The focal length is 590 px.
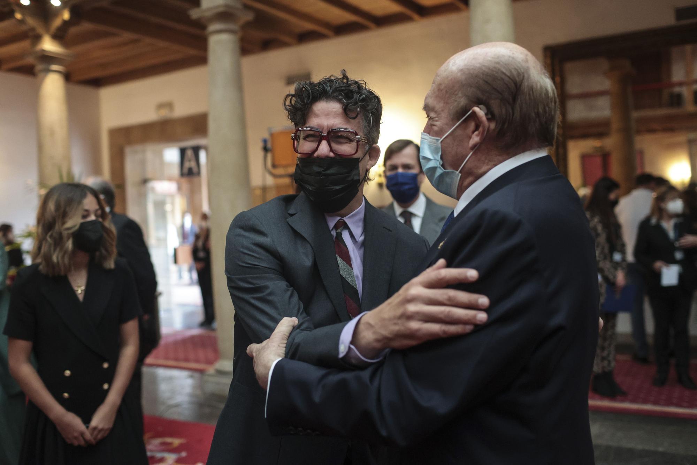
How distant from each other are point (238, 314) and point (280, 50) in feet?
26.9

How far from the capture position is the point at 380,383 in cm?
107

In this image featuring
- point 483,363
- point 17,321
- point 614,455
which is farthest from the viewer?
point 614,455

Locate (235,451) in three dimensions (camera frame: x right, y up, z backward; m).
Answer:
(-0.29, -0.55, -1.49)

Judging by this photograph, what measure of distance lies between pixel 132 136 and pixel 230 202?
20.1 feet

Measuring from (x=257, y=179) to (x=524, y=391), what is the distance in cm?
848

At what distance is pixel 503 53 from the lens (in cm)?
110

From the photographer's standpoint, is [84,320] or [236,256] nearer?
[236,256]

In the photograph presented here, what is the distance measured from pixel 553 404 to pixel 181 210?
20523 mm

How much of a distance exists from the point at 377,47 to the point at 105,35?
13.2 feet

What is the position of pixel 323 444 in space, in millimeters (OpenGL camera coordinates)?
(-61, -518, -1448)

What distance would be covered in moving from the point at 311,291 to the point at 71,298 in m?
1.31

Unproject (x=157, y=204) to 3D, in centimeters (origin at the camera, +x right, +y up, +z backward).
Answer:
(-373, 55, -1156)

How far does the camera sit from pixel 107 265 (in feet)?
8.20

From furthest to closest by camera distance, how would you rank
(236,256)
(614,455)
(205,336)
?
(205,336), (614,455), (236,256)

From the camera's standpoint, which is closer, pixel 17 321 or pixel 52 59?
pixel 17 321

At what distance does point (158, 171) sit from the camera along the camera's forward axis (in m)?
11.1

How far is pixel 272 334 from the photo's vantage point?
1333 millimetres

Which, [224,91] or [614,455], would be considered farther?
[224,91]

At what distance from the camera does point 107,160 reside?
441 inches

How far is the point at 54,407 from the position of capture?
2207mm

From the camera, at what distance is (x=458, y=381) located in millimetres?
990

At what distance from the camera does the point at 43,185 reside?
5.99m
